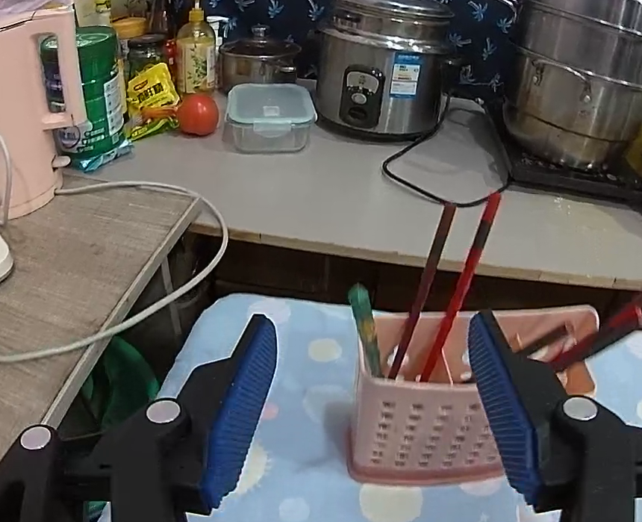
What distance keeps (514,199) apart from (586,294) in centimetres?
19.5

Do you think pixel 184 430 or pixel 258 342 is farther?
pixel 258 342

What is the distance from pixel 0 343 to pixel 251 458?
0.256 meters

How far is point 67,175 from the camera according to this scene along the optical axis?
1.978 ft

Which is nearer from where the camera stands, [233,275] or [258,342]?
[258,342]

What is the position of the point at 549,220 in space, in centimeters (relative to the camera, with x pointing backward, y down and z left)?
(-63.8, -5.5, -34.6)

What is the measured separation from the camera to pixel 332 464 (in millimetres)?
371

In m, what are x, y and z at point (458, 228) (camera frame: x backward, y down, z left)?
(-0.606, -0.042, -0.187)

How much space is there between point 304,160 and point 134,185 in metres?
0.284

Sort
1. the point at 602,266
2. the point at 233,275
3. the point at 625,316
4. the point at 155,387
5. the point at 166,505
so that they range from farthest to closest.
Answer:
1. the point at 233,275
2. the point at 155,387
3. the point at 602,266
4. the point at 625,316
5. the point at 166,505

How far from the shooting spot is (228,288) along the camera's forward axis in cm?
79.8

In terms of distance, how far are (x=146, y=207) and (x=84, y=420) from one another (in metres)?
0.317

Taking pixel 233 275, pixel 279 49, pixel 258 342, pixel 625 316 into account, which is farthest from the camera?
pixel 279 49

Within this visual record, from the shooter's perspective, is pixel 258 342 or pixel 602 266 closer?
pixel 258 342

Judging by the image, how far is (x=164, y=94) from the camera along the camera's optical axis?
797 millimetres

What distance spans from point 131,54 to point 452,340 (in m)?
0.788

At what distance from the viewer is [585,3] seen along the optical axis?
0.518 metres

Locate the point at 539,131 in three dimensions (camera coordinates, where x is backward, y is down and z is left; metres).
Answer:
(-0.679, -0.209, -0.362)

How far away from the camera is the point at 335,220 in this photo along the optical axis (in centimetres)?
60.4

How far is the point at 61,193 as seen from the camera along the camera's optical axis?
21.86 inches

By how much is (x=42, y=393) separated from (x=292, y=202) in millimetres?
418

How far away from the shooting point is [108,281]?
43.8 cm

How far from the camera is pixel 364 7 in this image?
0.676m
